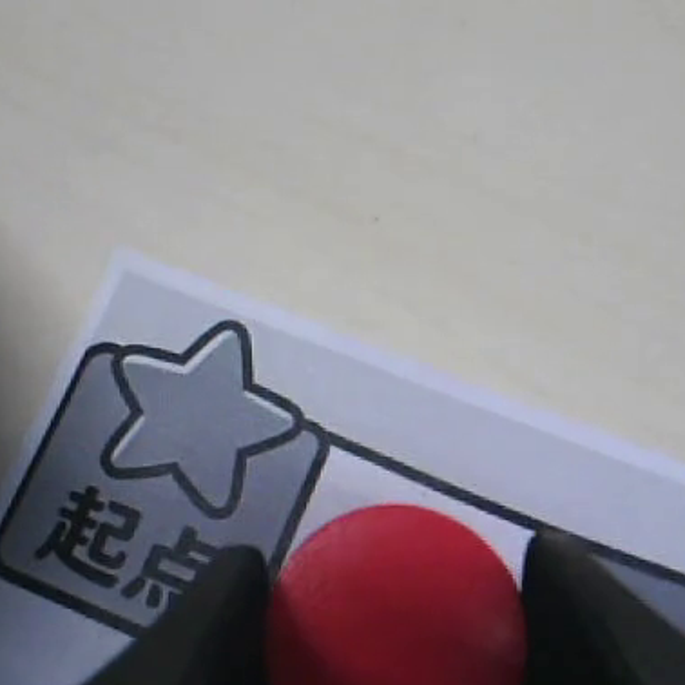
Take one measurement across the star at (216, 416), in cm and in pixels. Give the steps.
True size ≈ 3.6 cm
Opposite edges: (115, 375), (281, 442)
Apparent size = sqrt((281 - 115)^2 + (442 - 375)^2) = 179 px
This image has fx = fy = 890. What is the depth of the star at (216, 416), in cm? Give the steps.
Distance = focal length * true size / apparent size = 890 * 3.6 / 179 = 17.9 cm
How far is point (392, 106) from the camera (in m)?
0.19
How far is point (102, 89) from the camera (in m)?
0.19
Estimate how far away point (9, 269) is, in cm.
18.4
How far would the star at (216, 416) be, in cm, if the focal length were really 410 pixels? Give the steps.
Distance = focal length * true size / apparent size = 410 * 3.6 / 179 = 8.2 cm
